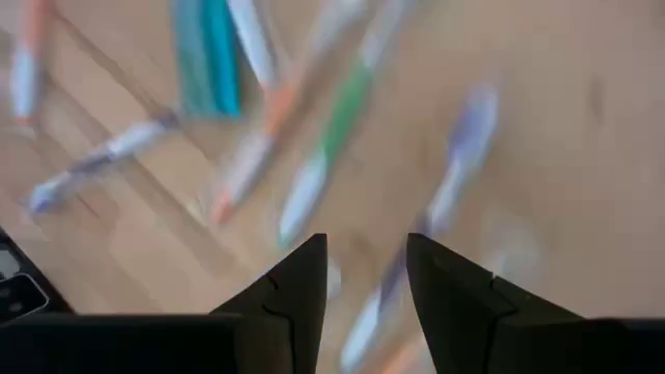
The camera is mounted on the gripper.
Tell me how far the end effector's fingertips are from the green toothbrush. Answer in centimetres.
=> 10.0
